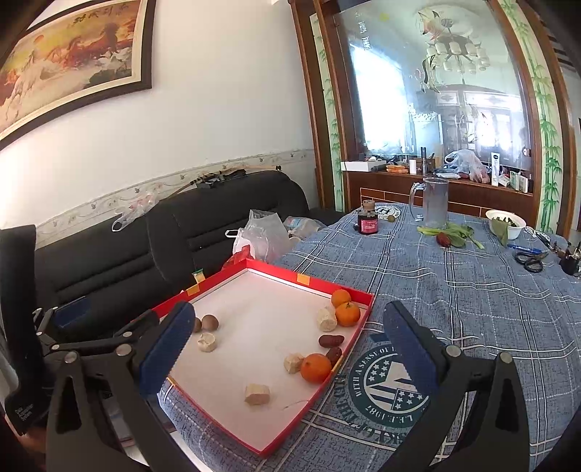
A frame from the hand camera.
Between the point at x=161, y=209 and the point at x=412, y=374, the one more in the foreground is the point at x=412, y=374.
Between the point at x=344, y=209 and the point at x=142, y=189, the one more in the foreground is the point at x=142, y=189.
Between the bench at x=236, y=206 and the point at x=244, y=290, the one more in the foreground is the point at x=244, y=290.
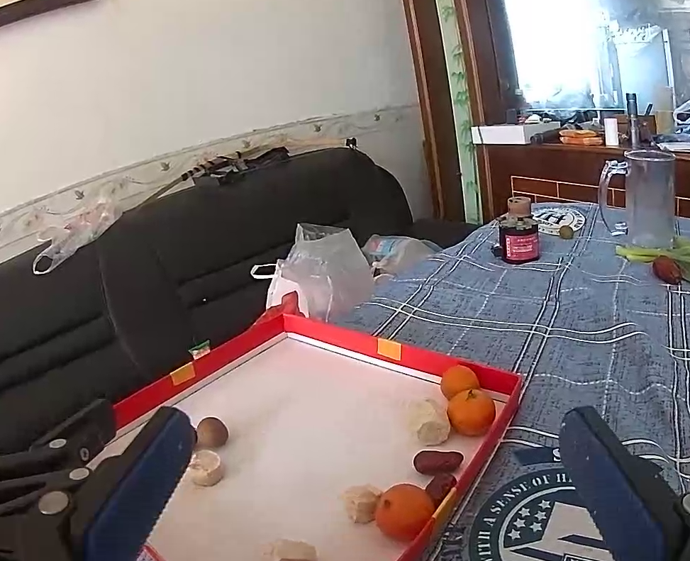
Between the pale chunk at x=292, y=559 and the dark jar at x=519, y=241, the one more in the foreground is the pale chunk.
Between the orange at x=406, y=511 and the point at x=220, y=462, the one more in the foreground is the orange at x=406, y=511.
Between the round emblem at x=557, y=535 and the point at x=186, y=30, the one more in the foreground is the round emblem at x=557, y=535.
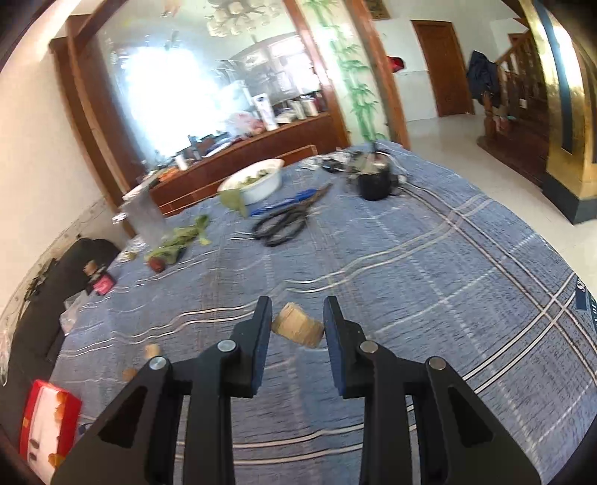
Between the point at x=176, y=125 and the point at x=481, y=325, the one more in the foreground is the point at x=481, y=325.
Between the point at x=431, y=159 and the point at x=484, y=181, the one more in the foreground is the point at x=484, y=181.
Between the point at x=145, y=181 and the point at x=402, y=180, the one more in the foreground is the point at x=402, y=180.
